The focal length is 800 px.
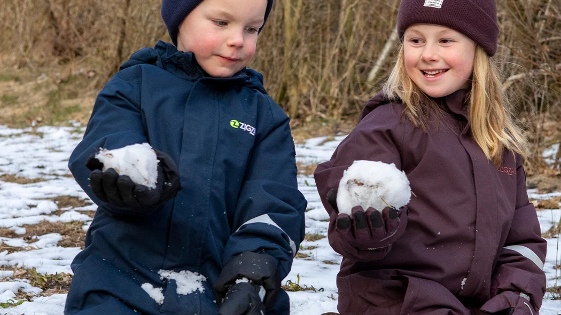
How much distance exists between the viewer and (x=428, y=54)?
2664 millimetres

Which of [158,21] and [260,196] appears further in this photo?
[158,21]

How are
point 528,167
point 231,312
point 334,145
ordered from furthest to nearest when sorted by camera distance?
1. point 334,145
2. point 528,167
3. point 231,312

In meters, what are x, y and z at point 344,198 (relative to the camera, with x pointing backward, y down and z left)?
(-2.29, 0.12, -0.18)

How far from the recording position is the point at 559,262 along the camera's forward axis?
4.25 m

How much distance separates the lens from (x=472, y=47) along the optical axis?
2715 mm

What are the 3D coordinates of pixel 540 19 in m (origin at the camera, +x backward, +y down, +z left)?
(-6.08, -1.07, -2.00)

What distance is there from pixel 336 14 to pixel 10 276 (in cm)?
600

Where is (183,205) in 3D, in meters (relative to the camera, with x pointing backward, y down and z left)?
(-2.43, 0.15, 0.29)

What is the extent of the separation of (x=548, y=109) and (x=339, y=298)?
4.28 m

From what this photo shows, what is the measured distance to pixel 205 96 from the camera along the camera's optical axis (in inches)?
101

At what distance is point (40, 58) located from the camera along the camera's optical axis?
13366mm

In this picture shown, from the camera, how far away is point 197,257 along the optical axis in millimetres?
2458

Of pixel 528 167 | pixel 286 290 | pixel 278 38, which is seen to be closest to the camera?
pixel 286 290

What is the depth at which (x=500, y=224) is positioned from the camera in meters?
2.55

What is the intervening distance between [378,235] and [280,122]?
63 centimetres

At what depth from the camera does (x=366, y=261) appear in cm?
245

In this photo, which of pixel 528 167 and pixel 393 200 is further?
pixel 528 167

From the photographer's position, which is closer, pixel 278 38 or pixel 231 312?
pixel 231 312

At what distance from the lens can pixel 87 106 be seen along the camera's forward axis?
11147 mm

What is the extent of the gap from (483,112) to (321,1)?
6.64 meters

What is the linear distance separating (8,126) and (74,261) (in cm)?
839

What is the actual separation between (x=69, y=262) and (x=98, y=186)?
2037 millimetres
